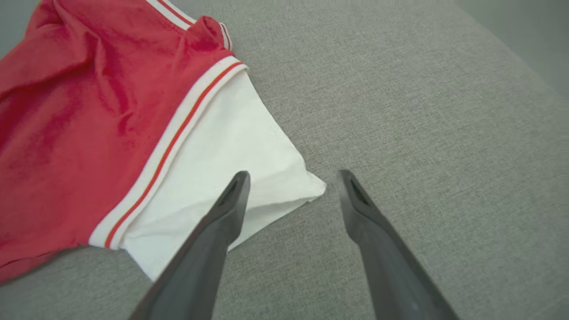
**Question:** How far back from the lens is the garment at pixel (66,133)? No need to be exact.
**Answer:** ~16cm

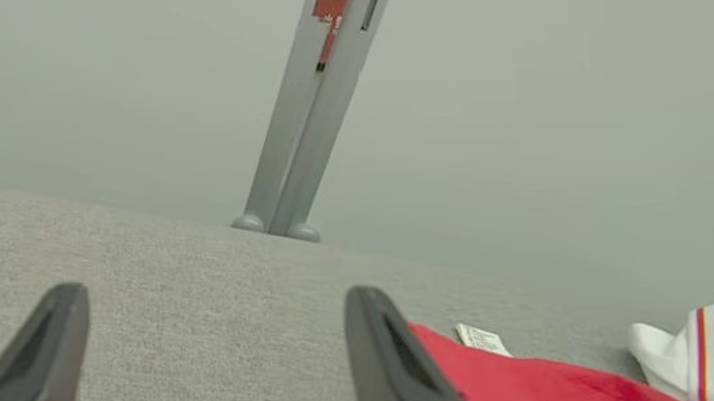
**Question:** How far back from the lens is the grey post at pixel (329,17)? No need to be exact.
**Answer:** ~67cm

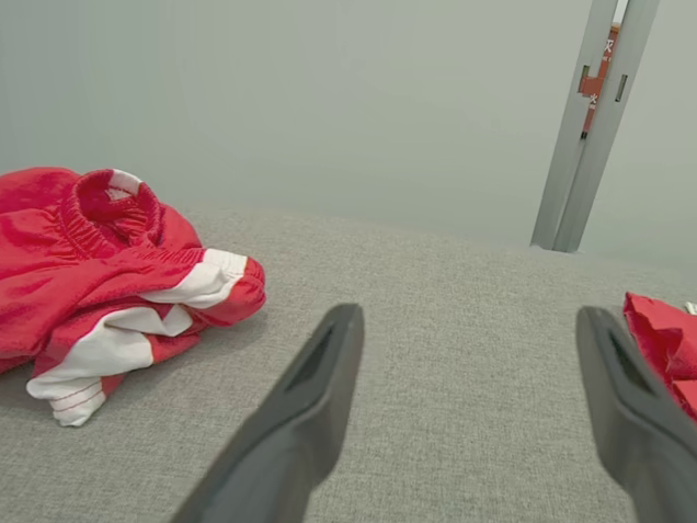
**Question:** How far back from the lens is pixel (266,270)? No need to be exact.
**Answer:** ~39cm

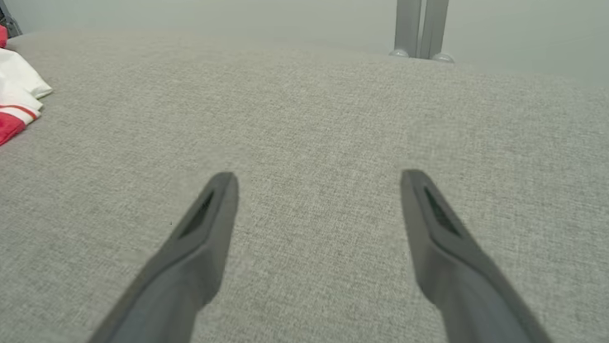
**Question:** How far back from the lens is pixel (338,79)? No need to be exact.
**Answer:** ~33cm

